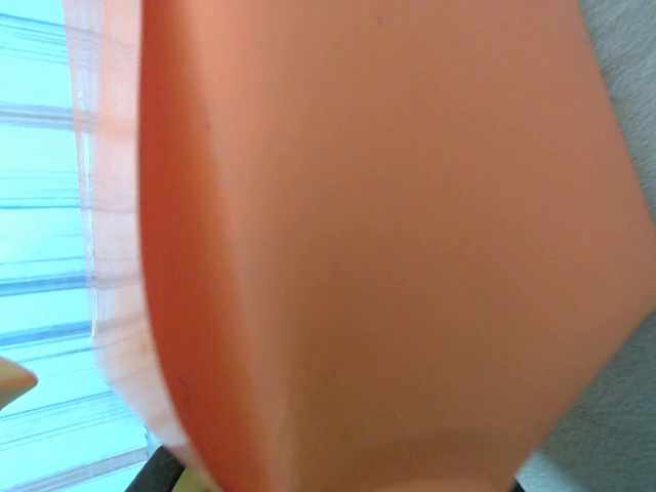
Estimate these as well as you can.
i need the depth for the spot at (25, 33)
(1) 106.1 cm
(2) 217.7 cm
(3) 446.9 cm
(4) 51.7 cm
4

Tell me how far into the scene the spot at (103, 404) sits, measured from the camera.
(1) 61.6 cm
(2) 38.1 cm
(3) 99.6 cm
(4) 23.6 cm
1

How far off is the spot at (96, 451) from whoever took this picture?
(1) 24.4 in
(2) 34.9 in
1

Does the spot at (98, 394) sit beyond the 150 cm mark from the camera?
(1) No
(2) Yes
1

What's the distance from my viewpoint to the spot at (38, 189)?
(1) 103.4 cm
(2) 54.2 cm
2

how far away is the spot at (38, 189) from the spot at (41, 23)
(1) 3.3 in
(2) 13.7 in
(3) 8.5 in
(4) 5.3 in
3

